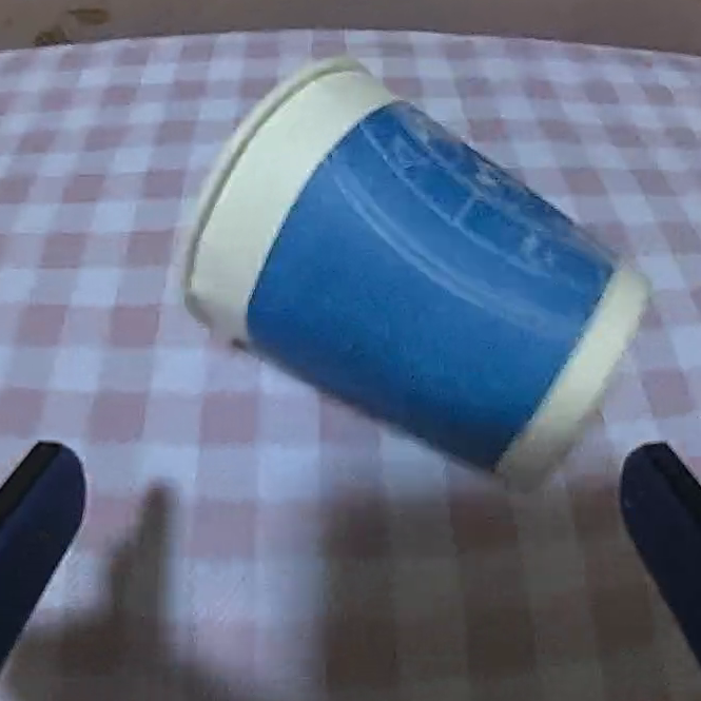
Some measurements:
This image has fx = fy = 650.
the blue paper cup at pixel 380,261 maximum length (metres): 0.084
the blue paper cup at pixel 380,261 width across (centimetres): 5.7
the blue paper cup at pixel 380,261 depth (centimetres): 11.5
